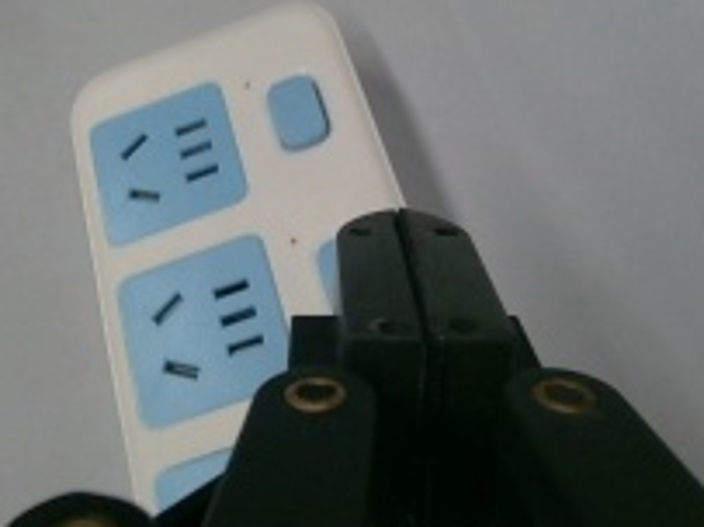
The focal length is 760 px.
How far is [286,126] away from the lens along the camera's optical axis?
167mm

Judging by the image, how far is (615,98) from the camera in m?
0.188

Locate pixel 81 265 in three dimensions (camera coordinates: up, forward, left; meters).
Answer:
(0.000, 0.199, 0.073)

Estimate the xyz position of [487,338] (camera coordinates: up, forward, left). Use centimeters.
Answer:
(-0.7, 7.5, -1.3)

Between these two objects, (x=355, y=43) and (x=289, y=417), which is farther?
(x=355, y=43)

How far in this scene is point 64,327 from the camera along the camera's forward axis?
194mm

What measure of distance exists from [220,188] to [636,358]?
9.8cm

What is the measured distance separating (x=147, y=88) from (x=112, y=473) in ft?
0.303

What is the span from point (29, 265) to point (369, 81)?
10.5cm

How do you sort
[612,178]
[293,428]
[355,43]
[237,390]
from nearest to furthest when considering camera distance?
[293,428] < [237,390] < [612,178] < [355,43]

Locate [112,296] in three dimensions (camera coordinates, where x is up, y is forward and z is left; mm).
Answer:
(-7, 162, 52)

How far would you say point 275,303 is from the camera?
0.154 metres

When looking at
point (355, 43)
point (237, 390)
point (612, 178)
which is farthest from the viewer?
point (355, 43)

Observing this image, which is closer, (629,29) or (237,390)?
(237,390)

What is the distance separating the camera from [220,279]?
15.8cm

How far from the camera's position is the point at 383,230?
0.103 meters

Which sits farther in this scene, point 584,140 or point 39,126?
point 39,126

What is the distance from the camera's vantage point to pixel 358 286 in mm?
87

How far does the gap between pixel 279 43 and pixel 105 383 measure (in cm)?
9.4

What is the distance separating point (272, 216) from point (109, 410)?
0.219 ft

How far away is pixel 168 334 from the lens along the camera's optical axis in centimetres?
15.6

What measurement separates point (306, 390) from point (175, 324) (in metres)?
0.091

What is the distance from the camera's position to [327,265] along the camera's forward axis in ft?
0.508
